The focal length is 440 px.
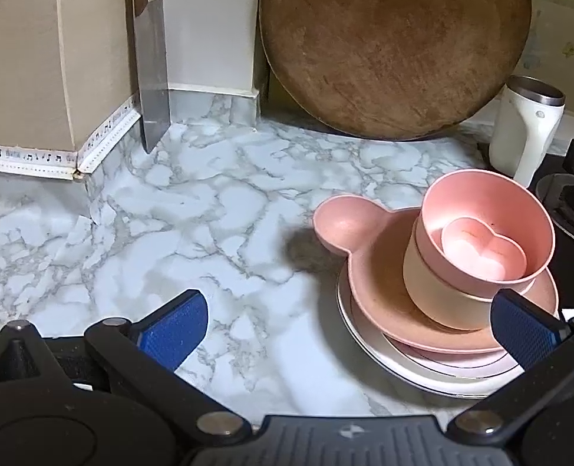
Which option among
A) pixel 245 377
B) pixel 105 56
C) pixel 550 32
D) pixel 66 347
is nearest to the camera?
pixel 66 347

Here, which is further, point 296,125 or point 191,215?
point 296,125

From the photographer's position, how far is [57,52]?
0.346m

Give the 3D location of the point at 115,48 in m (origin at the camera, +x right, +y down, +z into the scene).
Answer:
(-0.205, -0.205, 0.450)

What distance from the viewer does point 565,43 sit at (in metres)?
0.608

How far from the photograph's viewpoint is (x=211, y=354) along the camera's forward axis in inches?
13.31

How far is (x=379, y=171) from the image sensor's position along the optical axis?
57.2 centimetres

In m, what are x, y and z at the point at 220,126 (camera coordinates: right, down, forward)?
(-0.100, -0.154, 0.630)

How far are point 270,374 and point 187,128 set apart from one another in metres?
0.414

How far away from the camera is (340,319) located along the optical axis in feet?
1.232

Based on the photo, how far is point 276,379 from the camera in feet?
1.063

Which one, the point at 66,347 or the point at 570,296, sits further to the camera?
the point at 570,296

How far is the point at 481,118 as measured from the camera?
716mm

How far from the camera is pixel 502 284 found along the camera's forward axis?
0.277m

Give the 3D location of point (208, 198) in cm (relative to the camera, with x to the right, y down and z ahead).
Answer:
(-9.0, -3.8, 49.7)

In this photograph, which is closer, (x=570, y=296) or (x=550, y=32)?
(x=570, y=296)

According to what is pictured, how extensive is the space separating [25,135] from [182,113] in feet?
0.868

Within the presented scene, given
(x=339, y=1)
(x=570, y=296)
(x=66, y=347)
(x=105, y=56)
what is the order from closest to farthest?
(x=66, y=347) < (x=570, y=296) < (x=105, y=56) < (x=339, y=1)

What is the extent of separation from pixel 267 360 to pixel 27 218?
12.43 inches

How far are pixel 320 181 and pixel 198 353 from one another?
0.921ft

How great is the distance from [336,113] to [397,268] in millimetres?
304

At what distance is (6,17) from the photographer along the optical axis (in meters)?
0.324

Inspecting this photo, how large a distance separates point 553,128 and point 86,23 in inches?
22.42
